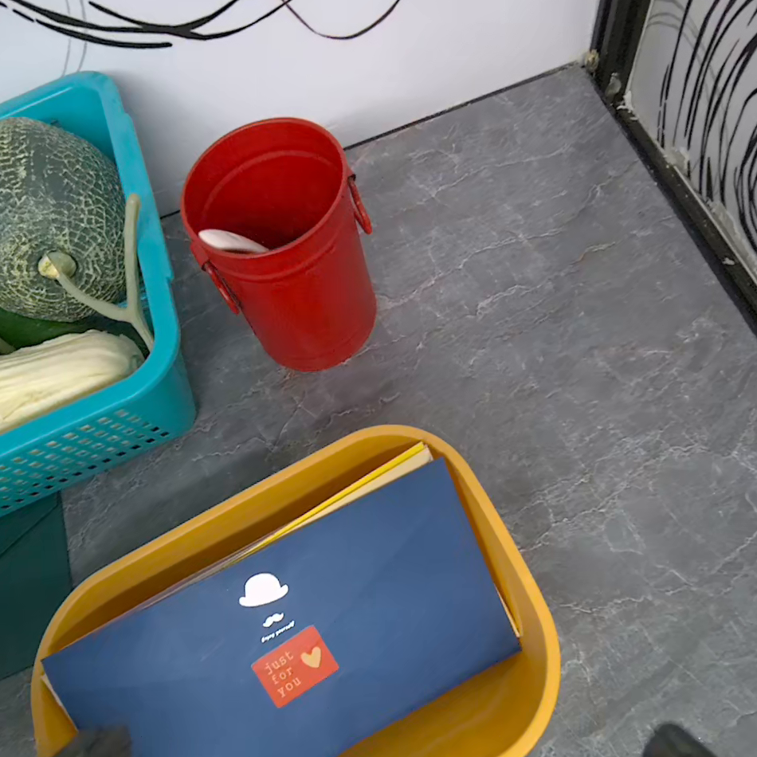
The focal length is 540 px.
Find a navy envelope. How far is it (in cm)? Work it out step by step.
Pixel: (385, 578)
Edge pixels: (241, 562), (338, 755)
Size in the image = sqrt((338 - 241)**2 + (755 - 562)**2) = 216 px
Actual size ~ 10.9 cm
Depth = focal length * actual size / size in the image = 540 * 10.9 / 216 = 27.2 cm
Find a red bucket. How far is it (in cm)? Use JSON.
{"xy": [273, 182], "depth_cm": 34.5}
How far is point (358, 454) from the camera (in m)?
0.29
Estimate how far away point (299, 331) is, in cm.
34.6
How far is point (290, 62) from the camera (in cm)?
42.1
